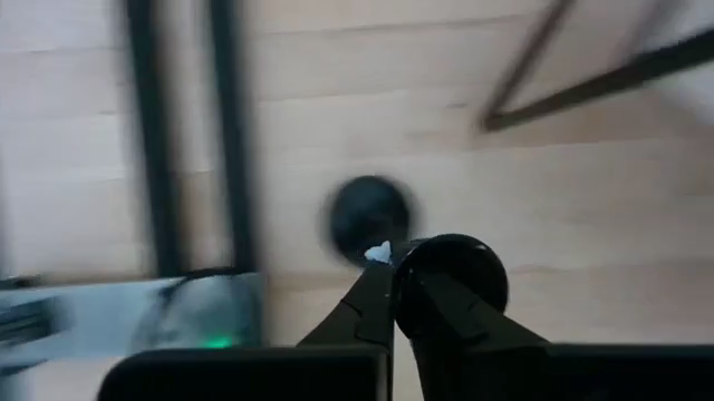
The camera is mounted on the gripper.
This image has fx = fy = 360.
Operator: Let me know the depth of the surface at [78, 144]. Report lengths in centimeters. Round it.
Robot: 24 centimeters
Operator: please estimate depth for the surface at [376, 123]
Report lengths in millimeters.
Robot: 252 millimeters
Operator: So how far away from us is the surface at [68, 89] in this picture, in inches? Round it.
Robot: 9 inches
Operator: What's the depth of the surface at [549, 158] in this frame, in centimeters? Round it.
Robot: 25 centimeters
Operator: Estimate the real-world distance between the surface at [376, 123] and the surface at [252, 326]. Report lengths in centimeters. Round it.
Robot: 16 centimeters
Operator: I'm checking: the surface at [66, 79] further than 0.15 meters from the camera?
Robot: yes
